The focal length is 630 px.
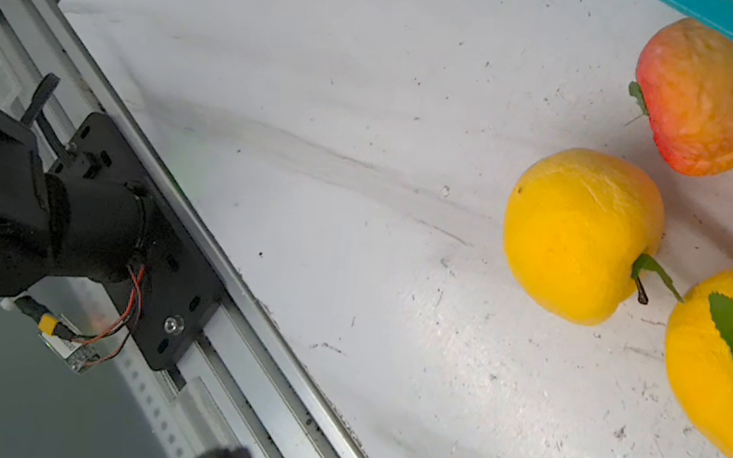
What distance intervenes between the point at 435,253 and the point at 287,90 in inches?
6.45

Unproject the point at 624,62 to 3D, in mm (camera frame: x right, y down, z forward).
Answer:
(144, -87, 326)

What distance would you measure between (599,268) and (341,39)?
0.261 metres

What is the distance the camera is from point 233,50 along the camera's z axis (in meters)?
0.502

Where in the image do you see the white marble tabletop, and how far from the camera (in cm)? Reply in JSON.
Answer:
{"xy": [354, 4], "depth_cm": 44.3}

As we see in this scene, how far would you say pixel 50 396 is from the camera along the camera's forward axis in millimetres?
554

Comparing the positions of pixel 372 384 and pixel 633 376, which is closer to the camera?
pixel 633 376

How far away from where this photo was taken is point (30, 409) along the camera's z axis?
0.564 metres

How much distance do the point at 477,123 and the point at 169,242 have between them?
0.237 meters

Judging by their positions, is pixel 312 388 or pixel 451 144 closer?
pixel 451 144

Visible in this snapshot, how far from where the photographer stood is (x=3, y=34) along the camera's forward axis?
0.671 m

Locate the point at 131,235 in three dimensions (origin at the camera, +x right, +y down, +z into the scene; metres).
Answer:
(-0.150, -0.001, 0.496)

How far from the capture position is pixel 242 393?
466mm

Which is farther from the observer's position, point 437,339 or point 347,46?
point 347,46

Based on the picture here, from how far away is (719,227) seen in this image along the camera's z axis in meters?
0.289

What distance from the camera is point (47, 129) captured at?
58.2 cm

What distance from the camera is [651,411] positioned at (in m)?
0.303

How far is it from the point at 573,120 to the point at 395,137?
0.390ft
